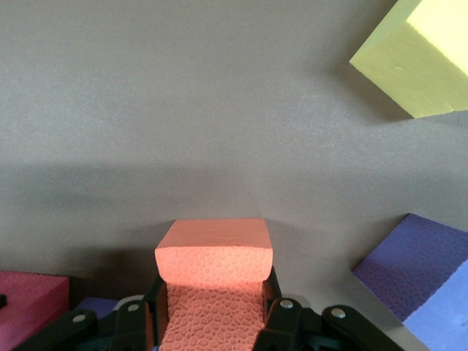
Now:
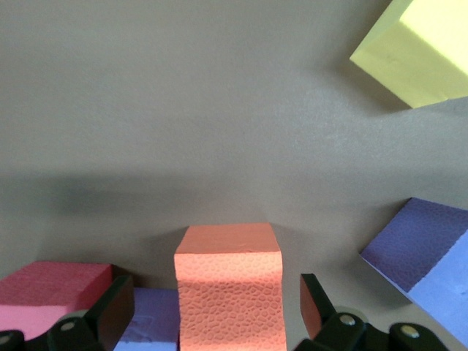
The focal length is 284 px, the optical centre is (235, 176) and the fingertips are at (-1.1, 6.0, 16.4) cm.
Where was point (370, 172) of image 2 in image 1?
[366, 184]
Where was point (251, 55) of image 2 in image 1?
[243, 53]
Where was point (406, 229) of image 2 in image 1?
[403, 248]
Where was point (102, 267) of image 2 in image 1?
[58, 281]
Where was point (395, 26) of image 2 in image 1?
[401, 28]
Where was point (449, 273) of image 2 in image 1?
[448, 302]
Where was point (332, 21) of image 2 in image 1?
[332, 20]
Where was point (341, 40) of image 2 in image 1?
[340, 42]
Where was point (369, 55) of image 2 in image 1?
[371, 58]
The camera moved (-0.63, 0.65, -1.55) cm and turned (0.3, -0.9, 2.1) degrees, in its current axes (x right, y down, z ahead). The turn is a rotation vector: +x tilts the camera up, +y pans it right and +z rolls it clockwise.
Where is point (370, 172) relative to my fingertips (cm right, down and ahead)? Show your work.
Same point in image 1: (366, 184)
Lens distortion: small
Corrected for the turn = (366, 184) rotated by (-0.3, 0.9, -2.1) degrees = (372, 181)
Parallax in y = 181 − 172 = 9 px, too small to triangulate
Depth ≈ 21.0 cm
Right of the camera = (x − centre x) × depth ÷ focal length = (370 − 235) × 21.0 ÷ 284 = 10.0 cm
Down from the camera = (y − centre y) × depth ÷ focal length = (172 − 176) × 21.0 ÷ 284 = -0.3 cm
Offset = (right, down, depth) − fingertips = (10.0, -0.3, 21.0) − (-1.1, 6.0, 16.4) = (11.1, -6.3, 4.6) cm
Would the fingertips close on that exact spot? no
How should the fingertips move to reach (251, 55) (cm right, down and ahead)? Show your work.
Same point in image 1: (243, 53)
Lens distortion: small
Corrected for the turn = (243, 53) rotated by (-0.3, 0.9, -2.1) degrees = (243, 54)
Parallax in x = 243 − 251 = -8 px, too small to triangulate
Depth ≈ 20.3 cm
Right of the camera ≈ 1.1 cm
Down from the camera ≈ -8.8 cm
Offset = (right, down, depth) − fingertips = (1.1, -8.8, 20.3) − (-1.1, 6.0, 16.4) = (2.2, -14.8, 3.9) cm
Would the fingertips close on that exact spot? no
